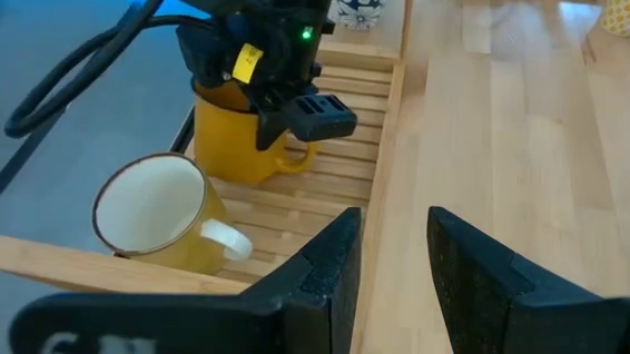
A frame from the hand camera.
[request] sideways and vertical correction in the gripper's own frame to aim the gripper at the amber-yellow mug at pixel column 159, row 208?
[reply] left by 18.0 centimeters; down by 8.9 centimeters
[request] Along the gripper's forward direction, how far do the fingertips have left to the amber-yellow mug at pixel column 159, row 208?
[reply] 17.3 centimeters
